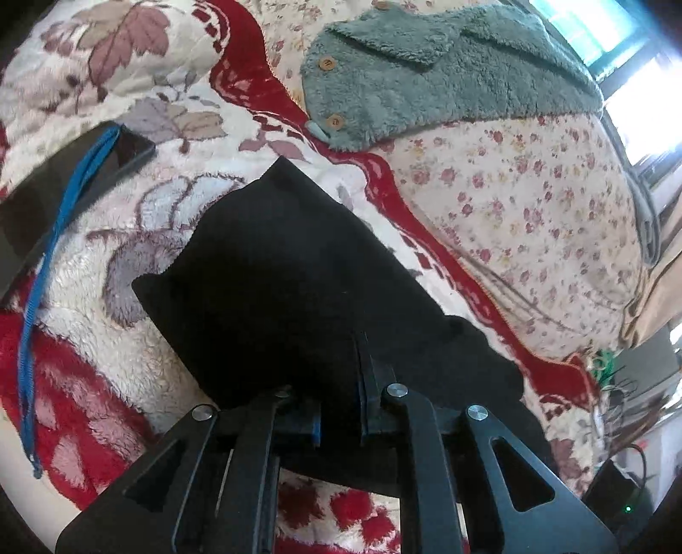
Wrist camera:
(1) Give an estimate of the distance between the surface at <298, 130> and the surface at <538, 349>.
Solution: It's about 70.0 cm.
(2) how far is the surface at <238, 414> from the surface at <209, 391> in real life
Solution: My estimate is 3.7 cm.
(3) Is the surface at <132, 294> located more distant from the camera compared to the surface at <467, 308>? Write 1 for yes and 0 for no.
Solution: 0
